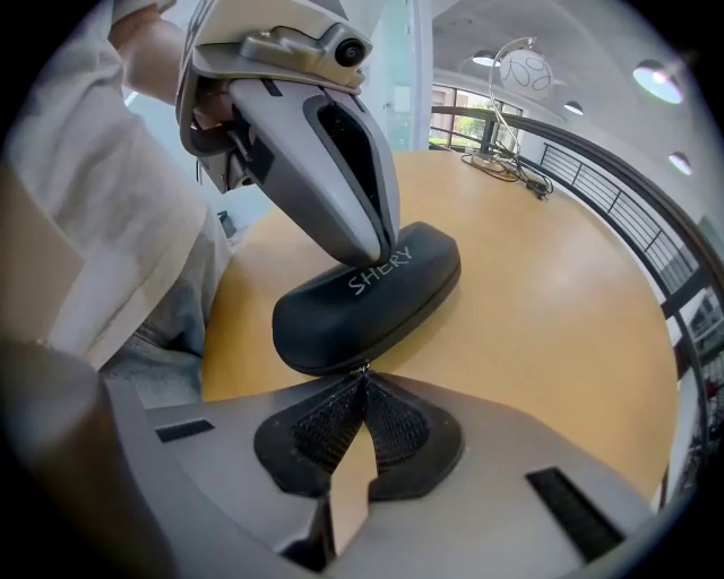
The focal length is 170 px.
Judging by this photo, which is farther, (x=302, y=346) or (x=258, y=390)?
(x=258, y=390)

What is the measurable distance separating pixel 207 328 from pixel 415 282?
0.794 feet

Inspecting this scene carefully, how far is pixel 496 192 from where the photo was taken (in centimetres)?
28.0

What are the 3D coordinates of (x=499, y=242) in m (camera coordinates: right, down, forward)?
(0.183, -0.061, 0.190)

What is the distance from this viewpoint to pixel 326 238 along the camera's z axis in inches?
2.75

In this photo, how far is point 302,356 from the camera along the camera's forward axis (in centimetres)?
9.4

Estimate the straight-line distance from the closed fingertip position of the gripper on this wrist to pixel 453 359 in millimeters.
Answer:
78

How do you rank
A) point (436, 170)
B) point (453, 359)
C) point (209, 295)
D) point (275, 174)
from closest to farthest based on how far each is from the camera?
point (275, 174) → point (453, 359) → point (209, 295) → point (436, 170)

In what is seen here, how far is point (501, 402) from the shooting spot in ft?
0.30

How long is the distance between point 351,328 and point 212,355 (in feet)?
0.58

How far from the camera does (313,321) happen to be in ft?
0.31

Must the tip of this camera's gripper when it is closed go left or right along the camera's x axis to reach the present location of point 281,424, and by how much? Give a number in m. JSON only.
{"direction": "left", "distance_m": 0.021}

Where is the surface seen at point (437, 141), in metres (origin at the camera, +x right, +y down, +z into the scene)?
(1.697, -3.360, 3.040)

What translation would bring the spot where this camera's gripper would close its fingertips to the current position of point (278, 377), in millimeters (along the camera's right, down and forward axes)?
(-65, 23, 21)

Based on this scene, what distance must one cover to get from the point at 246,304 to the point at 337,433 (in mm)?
178

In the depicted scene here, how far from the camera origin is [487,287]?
6.01 inches

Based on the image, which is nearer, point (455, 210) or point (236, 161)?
point (236, 161)

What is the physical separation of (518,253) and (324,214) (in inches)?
9.70

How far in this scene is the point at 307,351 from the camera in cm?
9.3

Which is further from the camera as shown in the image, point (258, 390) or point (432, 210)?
point (432, 210)

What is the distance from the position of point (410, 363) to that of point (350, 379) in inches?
1.99

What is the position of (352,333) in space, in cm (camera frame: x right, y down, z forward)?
(-0.6, 2.5, 9.1)

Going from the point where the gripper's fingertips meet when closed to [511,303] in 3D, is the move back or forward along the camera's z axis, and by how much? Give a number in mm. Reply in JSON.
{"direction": "forward", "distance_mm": 32}

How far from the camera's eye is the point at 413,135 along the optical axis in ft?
4.23

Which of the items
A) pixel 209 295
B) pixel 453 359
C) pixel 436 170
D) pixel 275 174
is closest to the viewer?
pixel 275 174

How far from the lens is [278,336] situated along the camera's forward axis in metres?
0.10
